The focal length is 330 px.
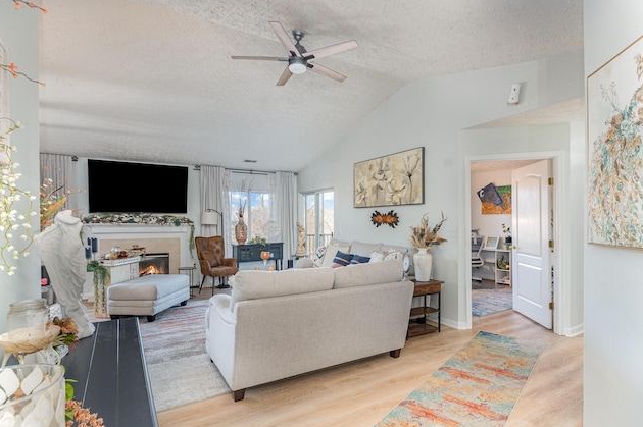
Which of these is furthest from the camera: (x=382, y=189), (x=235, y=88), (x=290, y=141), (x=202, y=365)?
(x=290, y=141)

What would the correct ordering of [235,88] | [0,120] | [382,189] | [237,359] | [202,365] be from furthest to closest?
[382,189], [235,88], [202,365], [237,359], [0,120]

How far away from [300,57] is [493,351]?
3372mm

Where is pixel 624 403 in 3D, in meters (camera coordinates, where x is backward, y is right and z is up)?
(-1.57, 1.46, -0.91)

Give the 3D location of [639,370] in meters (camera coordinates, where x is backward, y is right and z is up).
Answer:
(-1.47, 1.43, -0.71)

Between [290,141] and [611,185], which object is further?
[290,141]

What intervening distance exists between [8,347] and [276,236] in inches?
254

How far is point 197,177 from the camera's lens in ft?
22.0

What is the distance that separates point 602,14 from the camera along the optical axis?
67.3 inches

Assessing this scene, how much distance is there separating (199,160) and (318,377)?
4.99 metres

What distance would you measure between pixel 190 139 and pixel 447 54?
4138 mm

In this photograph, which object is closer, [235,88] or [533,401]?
[533,401]

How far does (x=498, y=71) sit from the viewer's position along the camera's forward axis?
12.0ft

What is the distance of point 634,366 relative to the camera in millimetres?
1498

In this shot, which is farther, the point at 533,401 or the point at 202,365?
the point at 202,365

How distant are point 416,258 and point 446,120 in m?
1.81

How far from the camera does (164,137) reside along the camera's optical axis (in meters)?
5.39

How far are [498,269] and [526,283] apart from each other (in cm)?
235

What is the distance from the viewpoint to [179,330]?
12.7 ft

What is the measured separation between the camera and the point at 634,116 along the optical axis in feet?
4.82

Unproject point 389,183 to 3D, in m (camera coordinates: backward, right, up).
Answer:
(-5.05, 1.05, 0.46)

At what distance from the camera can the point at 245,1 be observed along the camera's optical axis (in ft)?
8.61

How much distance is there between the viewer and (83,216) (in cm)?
558
